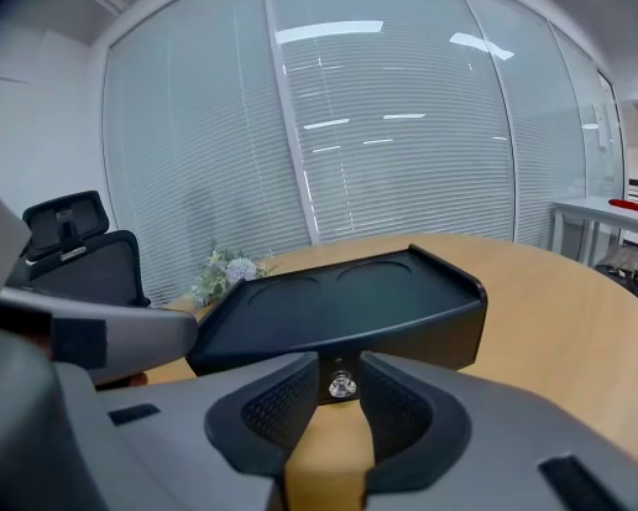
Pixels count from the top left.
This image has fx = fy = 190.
Q: Now find how far the spot at pixel (241, 197) is from the black box located at (346, 301). Answer in mm.
A: I'd say 729 mm.
Q: Where along the depth axis is the spot at pixel (313, 280), counting from the camera, in mm?
A: Estimated at 214 mm.
Q: Farther one, the spot at pixel (323, 228) or the black box located at (346, 301)?
A: The more distant is the spot at pixel (323, 228).
Q: am i right that the spot at pixel (381, 324) is further from camera than the spot at pixel (194, 163)
A: No
Q: please estimate depth for the spot at pixel (241, 197)
Answer in mm.
A: The camera is 736 mm from the spot at pixel (241, 197).
Q: If I drew a straight line from the spot at pixel (313, 280) to the spot at pixel (314, 120), how long would it be, in mm?
A: Somewhere around 701 mm.
Q: how far away is the spot at pixel (335, 145) from the spot at pixel (381, 324)
Answer in mm.
A: Looks like 731 mm.
